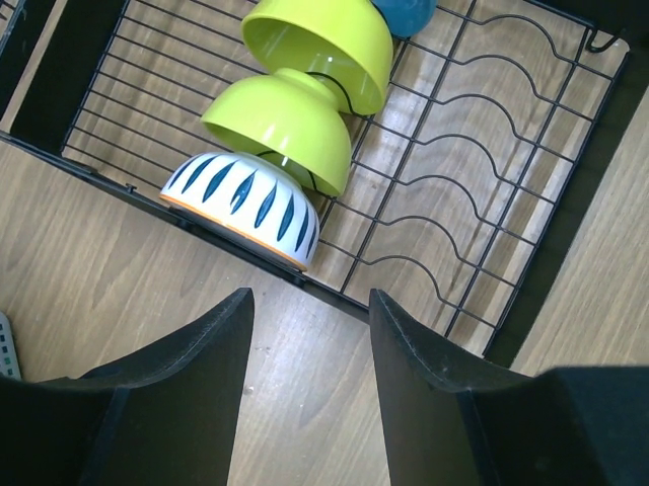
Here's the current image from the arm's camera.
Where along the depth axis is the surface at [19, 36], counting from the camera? 25.2 cm or so.
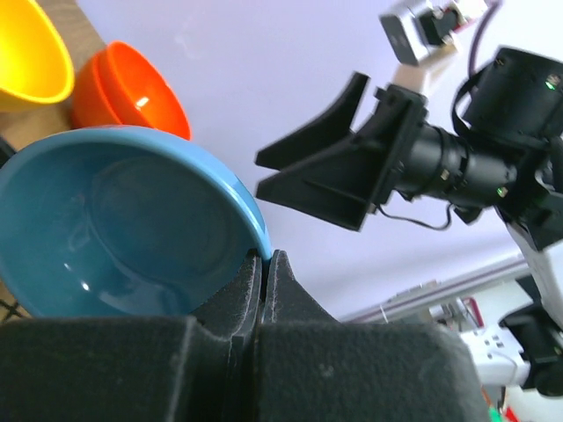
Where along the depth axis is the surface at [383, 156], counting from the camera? 23.4 cm or so.
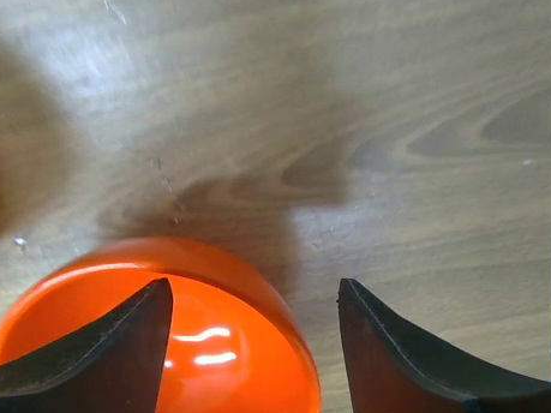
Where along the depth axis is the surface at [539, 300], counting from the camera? 20.7 cm or so.
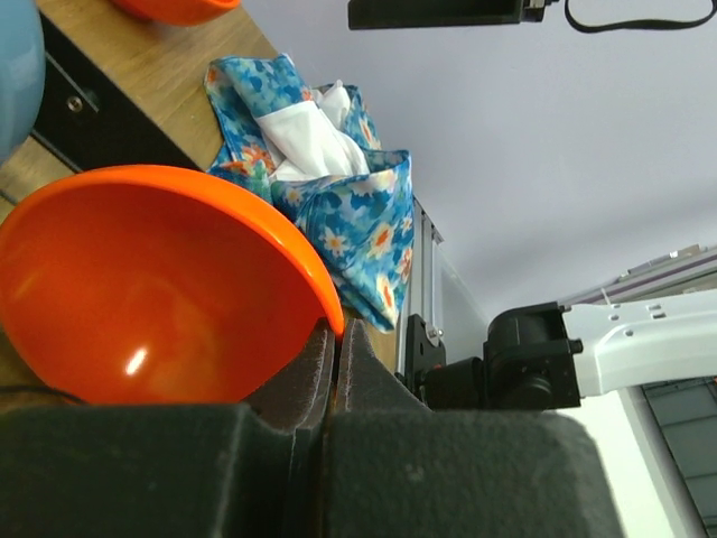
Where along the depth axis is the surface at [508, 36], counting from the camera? 47.4 cm or so.
